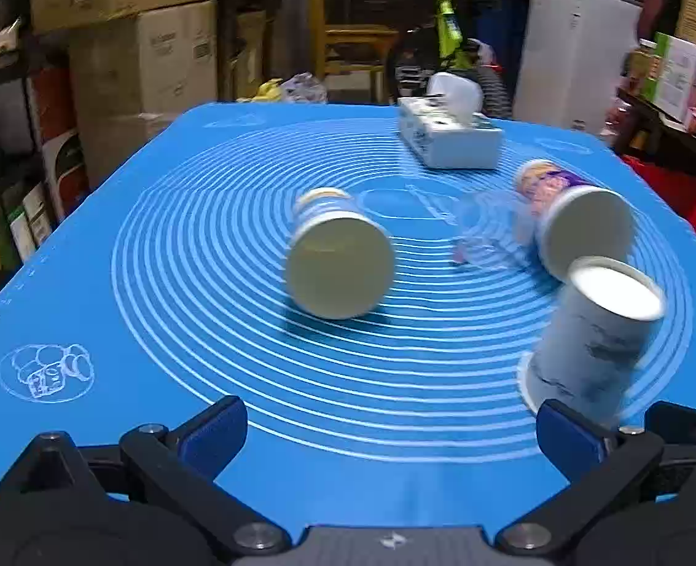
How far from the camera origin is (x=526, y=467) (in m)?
0.20

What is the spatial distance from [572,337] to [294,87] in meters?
1.89

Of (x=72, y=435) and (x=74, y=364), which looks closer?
(x=72, y=435)

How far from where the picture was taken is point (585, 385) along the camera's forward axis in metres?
0.20

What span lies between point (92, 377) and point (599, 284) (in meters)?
0.29

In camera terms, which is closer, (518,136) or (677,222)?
(677,222)

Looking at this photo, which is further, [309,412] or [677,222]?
[677,222]

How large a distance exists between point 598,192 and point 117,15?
0.98 meters

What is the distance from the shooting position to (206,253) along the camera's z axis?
351 mm

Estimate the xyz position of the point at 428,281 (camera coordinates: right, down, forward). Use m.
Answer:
(0.058, -0.001, 0.327)

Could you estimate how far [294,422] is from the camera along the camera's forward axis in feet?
0.75

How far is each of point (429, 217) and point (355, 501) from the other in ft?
0.90

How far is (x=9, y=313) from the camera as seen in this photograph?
0.929 feet

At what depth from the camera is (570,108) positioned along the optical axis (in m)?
1.38

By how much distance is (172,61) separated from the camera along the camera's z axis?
3.324 feet

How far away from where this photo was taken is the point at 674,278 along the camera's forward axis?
0.34 meters

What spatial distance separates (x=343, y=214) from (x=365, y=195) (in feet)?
0.60

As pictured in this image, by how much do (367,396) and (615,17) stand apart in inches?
61.35

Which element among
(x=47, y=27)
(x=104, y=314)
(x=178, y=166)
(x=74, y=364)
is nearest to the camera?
(x=74, y=364)

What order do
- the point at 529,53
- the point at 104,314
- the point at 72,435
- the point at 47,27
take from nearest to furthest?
the point at 72,435
the point at 104,314
the point at 47,27
the point at 529,53

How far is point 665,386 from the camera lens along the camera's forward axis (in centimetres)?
24.1

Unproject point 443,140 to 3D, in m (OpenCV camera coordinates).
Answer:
(0.101, -0.155, 0.472)

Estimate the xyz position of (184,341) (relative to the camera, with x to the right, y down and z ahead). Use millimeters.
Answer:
(-102, 35, 272)
